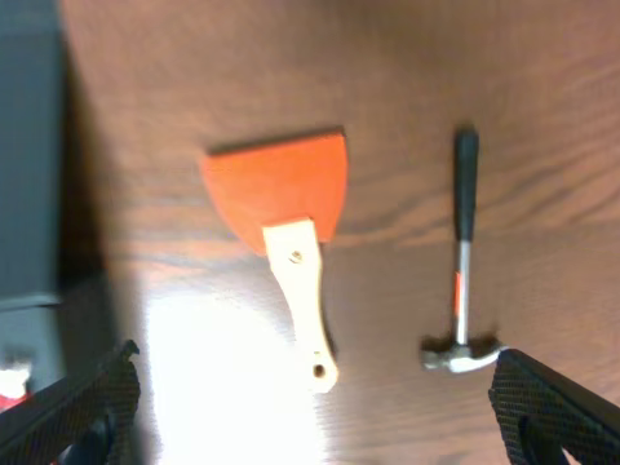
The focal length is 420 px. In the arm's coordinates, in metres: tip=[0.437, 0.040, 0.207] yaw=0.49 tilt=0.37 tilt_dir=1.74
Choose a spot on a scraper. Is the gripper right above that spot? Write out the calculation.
Scraper: at (288, 221)
Spot straight below the gripper: (277, 255)
Gap right in the picture ≈ 0.008 m
Gap up in the picture ≈ 0.025 m
Picture right, in the arm's axes = (cos(yaw), sin(yaw)) = (cos(0.49), sin(0.49)) = (0.882, 0.471)
Picture up, in the arm's axes = (-sin(yaw), cos(yaw)) = (-0.471, 0.882)
Move = gap right × picture right + gap up × picture up = 0.008 × (0.882, 0.471) + 0.025 × (-0.471, 0.882) = (-0.005, 0.026) m
New position = tip + move = (0.437, 0.040) + (-0.005, 0.026) = (0.432, 0.066) m
Distance to move = √((-0.005)² + 0.026²) = 0.026 m
Lined up (within 0.02 m)? 0.026 ≥ 0.02, so no
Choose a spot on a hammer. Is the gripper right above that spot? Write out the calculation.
Hammer: at (463, 258)
Spot straight below the gripper: (277, 255)
Gap right in the picture ≈ 0.139 m
Gap up in the picture ≈ -0.003 m
Picture right, in the arm's axes = (cos(yaw), sin(yaw)) = (cos(0.49), sin(0.49)) = (0.882, 0.471)
Picture up, in the arm's axes = (-sin(yaw), cos(yaw)) = (-0.471, 0.882)
Move = gap right × picture right + gap up × picture up = 0.139 × (0.882, 0.471) + (-0.003) × (-0.471, 0.882) = (0.124, 0.063) m
New position = tip + move = (0.437, 0.040) + (0.124, 0.063) = (0.561, 0.103) m
Distance to move = √(0.124² + 0.063²) = 0.139 m
Lined up (within 0.02 m)? 0.139 ≥ 0.02, so no
